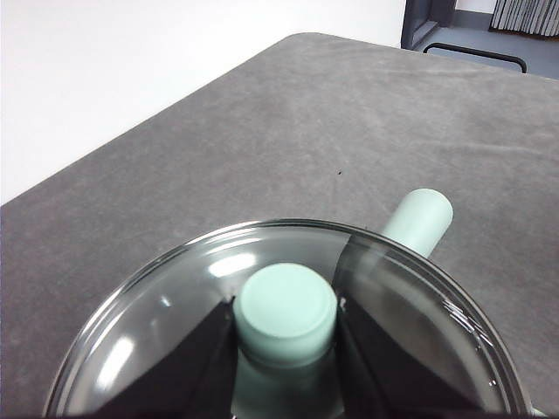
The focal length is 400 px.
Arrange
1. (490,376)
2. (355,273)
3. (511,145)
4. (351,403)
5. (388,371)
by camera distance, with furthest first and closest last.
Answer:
(511,145)
(355,273)
(490,376)
(351,403)
(388,371)

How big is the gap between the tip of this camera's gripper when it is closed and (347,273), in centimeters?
7.1

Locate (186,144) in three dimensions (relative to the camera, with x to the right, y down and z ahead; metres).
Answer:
(-0.127, -0.084, 0.507)

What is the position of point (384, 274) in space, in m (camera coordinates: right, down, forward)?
(0.046, 0.030, 0.183)

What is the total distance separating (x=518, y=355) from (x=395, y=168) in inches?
9.12

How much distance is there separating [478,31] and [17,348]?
3.224 meters

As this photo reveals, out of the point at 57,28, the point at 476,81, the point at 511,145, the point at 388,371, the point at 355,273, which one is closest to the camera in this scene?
the point at 388,371

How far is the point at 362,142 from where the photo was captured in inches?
19.69

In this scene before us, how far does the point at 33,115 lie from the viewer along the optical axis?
43.0 centimetres

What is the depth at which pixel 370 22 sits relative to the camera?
1066 millimetres

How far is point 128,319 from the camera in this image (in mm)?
161

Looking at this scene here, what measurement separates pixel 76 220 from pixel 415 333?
0.364 meters

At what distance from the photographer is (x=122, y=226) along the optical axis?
40.2 centimetres

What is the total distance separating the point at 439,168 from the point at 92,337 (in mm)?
408

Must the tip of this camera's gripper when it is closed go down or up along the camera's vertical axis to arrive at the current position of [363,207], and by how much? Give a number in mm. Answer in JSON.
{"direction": "up", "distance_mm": 32}

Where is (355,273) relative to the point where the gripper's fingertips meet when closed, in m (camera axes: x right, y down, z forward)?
(0.032, 0.001, 0.065)

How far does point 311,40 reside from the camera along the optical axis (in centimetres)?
75.3

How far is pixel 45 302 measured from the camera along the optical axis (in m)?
0.338

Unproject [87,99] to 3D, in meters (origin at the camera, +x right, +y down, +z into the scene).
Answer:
(-0.236, -0.132, 0.475)

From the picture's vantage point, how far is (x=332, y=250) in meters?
0.192

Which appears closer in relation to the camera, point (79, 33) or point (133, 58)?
point (79, 33)

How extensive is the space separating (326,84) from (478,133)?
0.235m

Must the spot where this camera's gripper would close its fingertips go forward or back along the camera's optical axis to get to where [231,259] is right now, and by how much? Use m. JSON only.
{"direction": "forward", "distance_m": 0.066}

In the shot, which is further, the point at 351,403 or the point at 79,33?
the point at 79,33

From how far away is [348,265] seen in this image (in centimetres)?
18.9

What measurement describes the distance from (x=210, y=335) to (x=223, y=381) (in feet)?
0.049

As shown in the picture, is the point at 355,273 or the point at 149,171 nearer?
the point at 355,273
